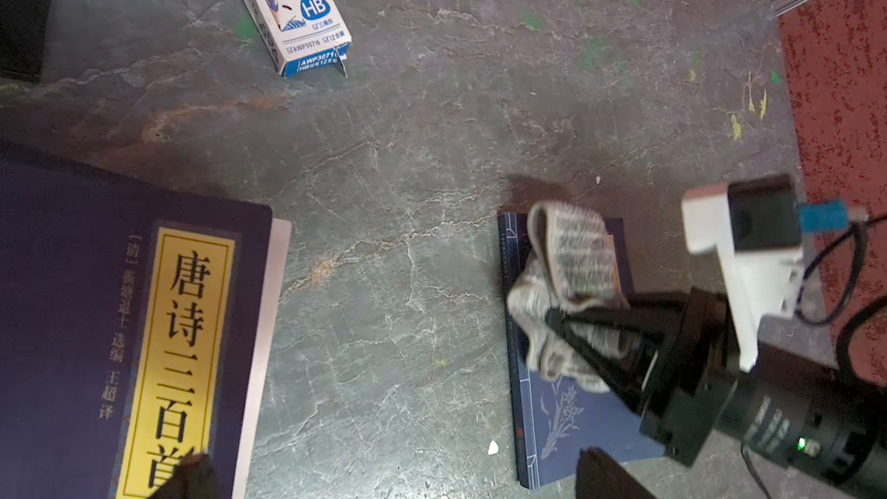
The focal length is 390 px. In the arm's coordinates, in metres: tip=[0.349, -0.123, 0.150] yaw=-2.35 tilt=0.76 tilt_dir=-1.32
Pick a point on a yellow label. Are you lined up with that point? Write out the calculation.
Yellow label: at (193, 260)
Going straight down, the gripper lands at: (288, 387)
Offset right in the picture ≈ -0.049 m
Offset up in the picture ≈ 0.054 m
Picture right, in the arm's axes = (cos(yaw), sin(yaw)) = (cos(-2.35), sin(-2.35)) = (-0.703, -0.711)
Picture up, in the arm's axes = (-sin(yaw), cos(yaw)) = (0.711, -0.703)
Move = offset right × picture right + offset up × picture up = -0.049 × (-0.703, -0.711) + 0.054 × (0.711, -0.703) = (0.073, -0.003) m
New position = tip + move = (0.349, -0.123) + (0.073, -0.003) = (0.422, -0.126) m
Distance to move = √(0.073² + (-0.003)²) = 0.073 m
Lined up (within 0.02 m)? 0.073 ≥ 0.02, so no
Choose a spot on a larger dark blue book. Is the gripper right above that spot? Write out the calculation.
Larger dark blue book: at (63, 295)
Going straight down, the gripper lands at: (288, 387)
Offset right in the picture ≈ -0.090 m
Offset up in the picture ≈ 0.043 m
Picture right, in the arm's axes = (cos(yaw), sin(yaw)) = (cos(-2.35), sin(-2.35)) = (-0.703, -0.711)
Picture up, in the arm's axes = (-sin(yaw), cos(yaw)) = (0.711, -0.703)
Move = offset right × picture right + offset up × picture up = -0.090 × (-0.703, -0.711) + 0.043 × (0.711, -0.703) = (0.094, 0.034) m
New position = tip + move = (0.349, -0.123) + (0.094, 0.034) = (0.443, -0.089) m
Distance to move = √(0.094² + 0.034²) = 0.100 m
Lined up (within 0.02 m)? 0.100 ≥ 0.02, so no
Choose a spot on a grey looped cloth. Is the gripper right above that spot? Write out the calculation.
Grey looped cloth: at (568, 279)
Going straight down, the gripper lands at: (288, 387)
Offset right in the picture ≈ 0.179 m
Offset up in the picture ≈ 0.060 m
Picture right, in the arm's axes = (cos(yaw), sin(yaw)) = (cos(-2.35), sin(-2.35)) = (-0.703, -0.711)
Picture up, in the arm's axes = (-sin(yaw), cos(yaw)) = (0.711, -0.703)
Move = offset right × picture right + offset up × picture up = 0.179 × (-0.703, -0.711) + 0.060 × (0.711, -0.703) = (-0.083, -0.169) m
New position = tip + move = (0.349, -0.123) + (-0.083, -0.169) = (0.266, -0.292) m
Distance to move = √((-0.083)² + (-0.169)²) = 0.188 m
Lined up (within 0.02 m)? 0.188 ≥ 0.02, so no
